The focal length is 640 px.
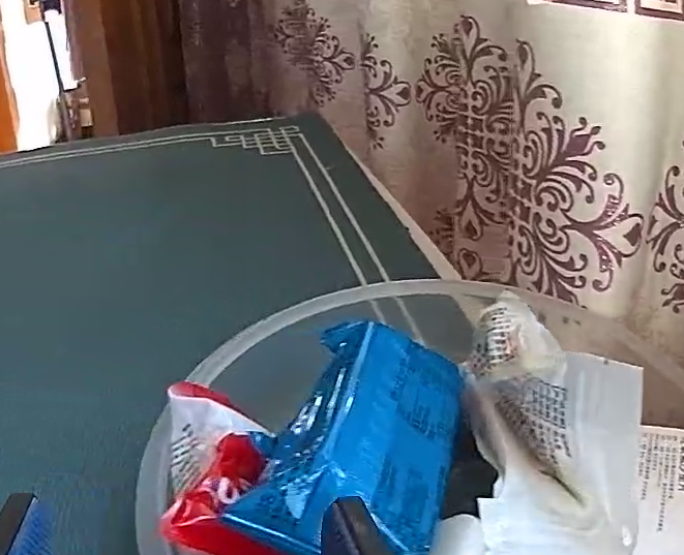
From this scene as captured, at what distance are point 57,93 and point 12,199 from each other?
9.936ft

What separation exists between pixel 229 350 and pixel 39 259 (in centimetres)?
20.8

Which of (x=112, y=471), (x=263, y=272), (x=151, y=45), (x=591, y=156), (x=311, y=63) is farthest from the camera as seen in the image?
(x=151, y=45)

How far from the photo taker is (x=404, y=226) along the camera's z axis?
43.0 centimetres

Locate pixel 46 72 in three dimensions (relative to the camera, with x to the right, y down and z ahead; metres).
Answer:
(-1.483, -1.116, 2.971)

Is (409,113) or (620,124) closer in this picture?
(620,124)

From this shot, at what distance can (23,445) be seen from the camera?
243 mm

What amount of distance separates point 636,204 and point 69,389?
0.901 ft

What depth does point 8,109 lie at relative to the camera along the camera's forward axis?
239.5 centimetres

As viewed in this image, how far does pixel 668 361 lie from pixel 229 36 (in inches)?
38.12

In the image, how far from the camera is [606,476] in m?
0.167

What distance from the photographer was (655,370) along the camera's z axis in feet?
0.838

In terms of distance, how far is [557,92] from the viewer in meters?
0.262

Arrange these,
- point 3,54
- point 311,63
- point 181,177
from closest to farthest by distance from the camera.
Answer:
point 181,177
point 311,63
point 3,54

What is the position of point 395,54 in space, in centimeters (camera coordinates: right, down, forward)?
(5.0, -17.8, 49.2)

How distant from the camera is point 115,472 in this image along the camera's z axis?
23.4 cm

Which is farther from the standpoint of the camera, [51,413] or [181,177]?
[181,177]

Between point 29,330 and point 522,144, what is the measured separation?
0.274 metres

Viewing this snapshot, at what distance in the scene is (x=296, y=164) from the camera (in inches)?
20.76

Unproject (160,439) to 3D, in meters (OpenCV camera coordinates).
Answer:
(-0.061, 0.056, 0.207)

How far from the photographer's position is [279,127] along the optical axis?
618mm

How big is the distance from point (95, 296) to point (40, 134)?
117.44 inches
